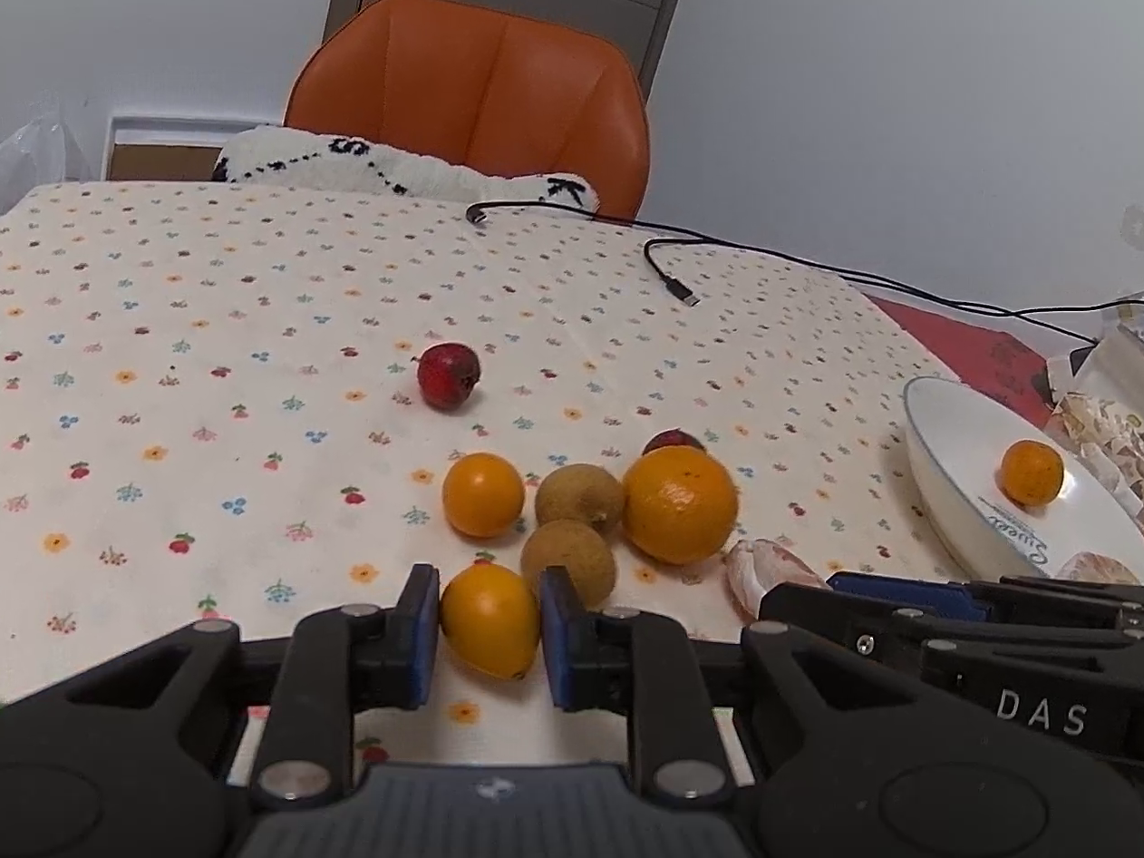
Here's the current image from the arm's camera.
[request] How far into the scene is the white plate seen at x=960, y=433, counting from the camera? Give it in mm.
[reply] Its depth is about 333 millimetres.
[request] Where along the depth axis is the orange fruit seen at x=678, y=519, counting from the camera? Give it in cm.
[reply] Roughly 20 centimetres from the viewpoint.
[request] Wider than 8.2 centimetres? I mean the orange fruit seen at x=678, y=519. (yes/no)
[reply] No.
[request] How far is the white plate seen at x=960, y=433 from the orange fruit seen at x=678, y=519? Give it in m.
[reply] I get 0.26 metres.
